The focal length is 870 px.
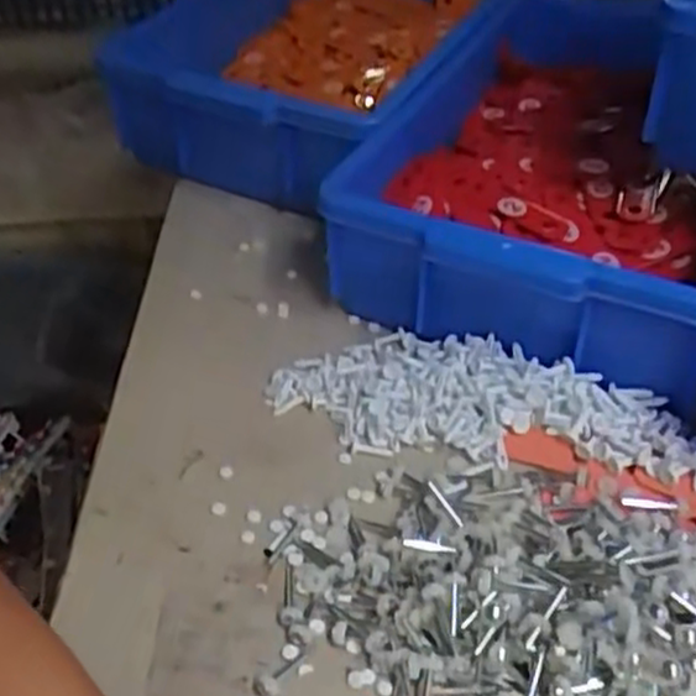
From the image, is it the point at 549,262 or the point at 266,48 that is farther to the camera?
the point at 266,48

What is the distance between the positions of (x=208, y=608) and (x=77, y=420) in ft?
2.63

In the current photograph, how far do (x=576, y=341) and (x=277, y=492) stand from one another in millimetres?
186

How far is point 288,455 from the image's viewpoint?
0.49 metres

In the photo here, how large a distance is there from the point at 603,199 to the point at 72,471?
32.08 inches

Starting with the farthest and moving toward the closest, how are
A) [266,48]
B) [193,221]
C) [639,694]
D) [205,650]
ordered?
[266,48], [193,221], [205,650], [639,694]

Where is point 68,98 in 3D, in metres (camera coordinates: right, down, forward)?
(-0.472, -0.422, 1.452)

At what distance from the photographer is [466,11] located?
763 mm

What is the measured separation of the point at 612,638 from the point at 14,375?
37.16 inches

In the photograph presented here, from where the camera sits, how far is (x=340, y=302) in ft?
1.86

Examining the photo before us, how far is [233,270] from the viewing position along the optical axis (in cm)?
59.2

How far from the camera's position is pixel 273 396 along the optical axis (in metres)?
0.51

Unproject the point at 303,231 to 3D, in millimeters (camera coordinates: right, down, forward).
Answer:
(-33, -85, 634)

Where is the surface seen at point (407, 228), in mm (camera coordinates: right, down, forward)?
(33, -67, 483)

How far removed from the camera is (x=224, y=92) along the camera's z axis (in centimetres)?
58.6

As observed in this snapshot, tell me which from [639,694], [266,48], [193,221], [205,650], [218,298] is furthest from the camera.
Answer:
[266,48]

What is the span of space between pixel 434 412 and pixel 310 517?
96 mm

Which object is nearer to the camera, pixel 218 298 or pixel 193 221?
pixel 218 298

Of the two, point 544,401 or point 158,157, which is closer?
point 544,401

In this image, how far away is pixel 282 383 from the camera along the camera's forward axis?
0.52 meters

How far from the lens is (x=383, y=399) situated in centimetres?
49.3

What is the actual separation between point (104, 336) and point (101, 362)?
0.04 m

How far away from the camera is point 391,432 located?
490 millimetres
